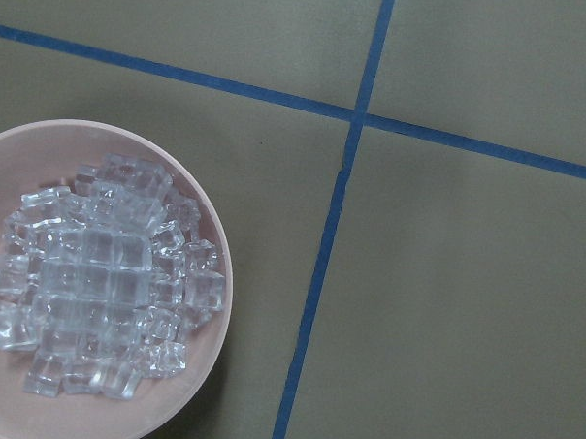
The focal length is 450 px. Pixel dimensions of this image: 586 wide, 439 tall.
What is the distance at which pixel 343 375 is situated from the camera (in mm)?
363

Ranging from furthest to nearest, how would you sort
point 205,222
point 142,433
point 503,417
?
point 503,417 > point 205,222 > point 142,433

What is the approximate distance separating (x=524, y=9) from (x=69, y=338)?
1.418 ft

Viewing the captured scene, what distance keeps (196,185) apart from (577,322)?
320mm

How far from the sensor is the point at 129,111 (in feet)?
1.21

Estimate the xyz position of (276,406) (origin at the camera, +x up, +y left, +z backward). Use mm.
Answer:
(-152, 13, -363)

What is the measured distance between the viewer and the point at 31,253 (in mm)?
316

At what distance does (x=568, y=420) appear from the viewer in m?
0.36

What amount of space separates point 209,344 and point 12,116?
0.829 feet

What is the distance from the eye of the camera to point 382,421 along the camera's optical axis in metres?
0.36

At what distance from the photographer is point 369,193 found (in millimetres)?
365

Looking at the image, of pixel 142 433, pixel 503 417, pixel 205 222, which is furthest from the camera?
pixel 503 417

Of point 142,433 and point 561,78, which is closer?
point 142,433

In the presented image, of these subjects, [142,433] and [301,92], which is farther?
[301,92]

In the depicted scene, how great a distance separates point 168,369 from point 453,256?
23.6cm

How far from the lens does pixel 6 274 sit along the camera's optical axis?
317 millimetres

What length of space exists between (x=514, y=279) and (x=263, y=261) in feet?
0.67

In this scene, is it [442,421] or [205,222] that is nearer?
[205,222]

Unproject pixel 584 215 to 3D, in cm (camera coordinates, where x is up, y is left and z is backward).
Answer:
(0.3, -23.6, -36.3)

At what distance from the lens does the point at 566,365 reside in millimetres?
361

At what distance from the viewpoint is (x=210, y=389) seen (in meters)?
0.36

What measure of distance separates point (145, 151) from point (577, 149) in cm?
33.5

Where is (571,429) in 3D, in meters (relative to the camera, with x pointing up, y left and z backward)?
(-0.170, -0.225, -0.360)
